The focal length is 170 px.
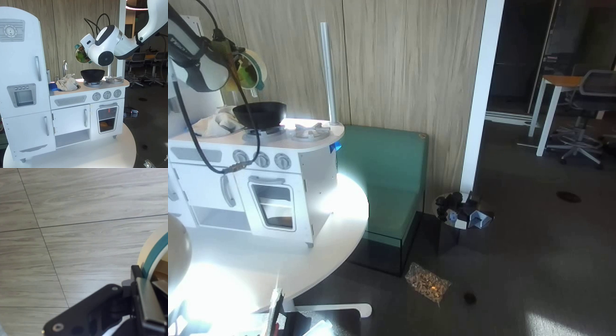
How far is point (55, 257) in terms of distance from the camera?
5.720 feet

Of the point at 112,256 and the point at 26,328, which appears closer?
the point at 112,256

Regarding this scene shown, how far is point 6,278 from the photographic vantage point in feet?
6.819

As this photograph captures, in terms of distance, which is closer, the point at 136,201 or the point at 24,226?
the point at 136,201

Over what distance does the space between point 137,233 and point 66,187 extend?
682 mm

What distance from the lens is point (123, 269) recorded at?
5.200 ft

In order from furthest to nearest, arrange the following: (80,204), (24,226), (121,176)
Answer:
(24,226), (80,204), (121,176)

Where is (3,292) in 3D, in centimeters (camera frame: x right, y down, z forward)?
(-94.0, 48.9, 221.0)

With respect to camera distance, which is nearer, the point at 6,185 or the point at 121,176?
the point at 121,176

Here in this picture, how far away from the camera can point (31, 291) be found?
2076 mm

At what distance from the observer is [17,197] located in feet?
5.113

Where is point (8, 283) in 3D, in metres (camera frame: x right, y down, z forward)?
(-0.852, 0.363, 2.114)

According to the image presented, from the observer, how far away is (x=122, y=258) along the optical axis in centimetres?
153.6

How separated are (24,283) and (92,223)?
1.107 m

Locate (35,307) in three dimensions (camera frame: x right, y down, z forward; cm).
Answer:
(-57.2, 67.2, 218.2)

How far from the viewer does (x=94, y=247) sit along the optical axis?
5.134 ft

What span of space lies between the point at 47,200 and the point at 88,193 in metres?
0.359

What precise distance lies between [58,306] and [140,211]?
56.65 inches

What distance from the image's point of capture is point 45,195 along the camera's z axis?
1.478 m

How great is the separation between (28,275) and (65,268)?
46.2cm

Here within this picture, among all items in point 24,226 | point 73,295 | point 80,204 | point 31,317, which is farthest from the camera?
point 31,317

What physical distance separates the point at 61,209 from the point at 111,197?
0.436 meters

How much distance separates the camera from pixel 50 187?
56.45 inches
